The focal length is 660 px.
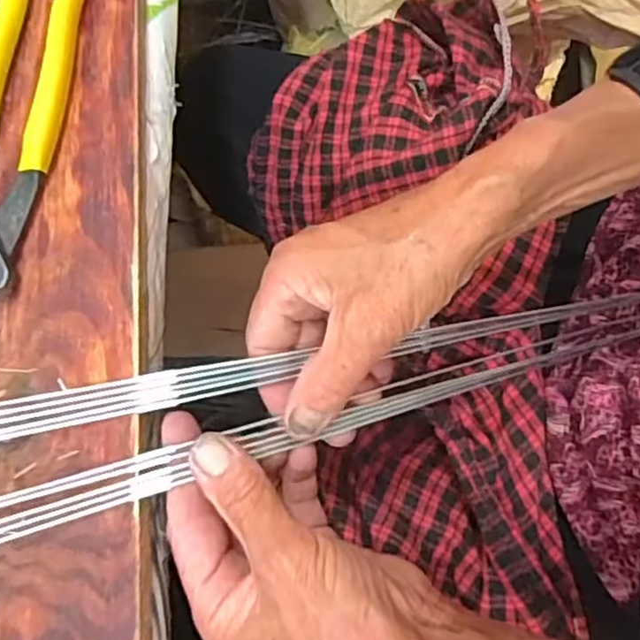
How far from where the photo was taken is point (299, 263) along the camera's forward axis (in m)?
0.287

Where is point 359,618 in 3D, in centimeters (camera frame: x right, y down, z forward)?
(1.6, 10.8, 25.6)

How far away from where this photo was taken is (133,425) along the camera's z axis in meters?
0.303

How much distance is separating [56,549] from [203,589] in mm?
64

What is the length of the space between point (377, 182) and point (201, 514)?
240 mm

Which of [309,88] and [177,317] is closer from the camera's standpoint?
[309,88]

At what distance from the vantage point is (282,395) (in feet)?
1.020

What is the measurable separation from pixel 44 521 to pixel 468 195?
21.7cm

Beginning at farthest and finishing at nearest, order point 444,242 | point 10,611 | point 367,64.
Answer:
1. point 367,64
2. point 10,611
3. point 444,242

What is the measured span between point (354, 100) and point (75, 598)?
1.107ft

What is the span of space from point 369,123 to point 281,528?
0.914 ft

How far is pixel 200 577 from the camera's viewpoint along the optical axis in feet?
0.951

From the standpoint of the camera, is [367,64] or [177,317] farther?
[177,317]

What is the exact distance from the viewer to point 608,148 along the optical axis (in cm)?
28.5

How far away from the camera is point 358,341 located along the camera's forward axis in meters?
0.276

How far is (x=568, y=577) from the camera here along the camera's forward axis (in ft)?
1.305

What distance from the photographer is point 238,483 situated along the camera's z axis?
0.284m

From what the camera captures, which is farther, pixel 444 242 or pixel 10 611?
pixel 10 611

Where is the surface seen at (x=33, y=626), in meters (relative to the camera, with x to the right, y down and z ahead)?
(-0.114, 0.121, 0.294)

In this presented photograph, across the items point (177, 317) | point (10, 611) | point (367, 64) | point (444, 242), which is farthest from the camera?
point (177, 317)

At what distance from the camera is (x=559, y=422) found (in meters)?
0.401

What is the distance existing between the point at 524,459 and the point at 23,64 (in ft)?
1.143

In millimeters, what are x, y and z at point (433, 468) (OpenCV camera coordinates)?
(77, 96, 447)
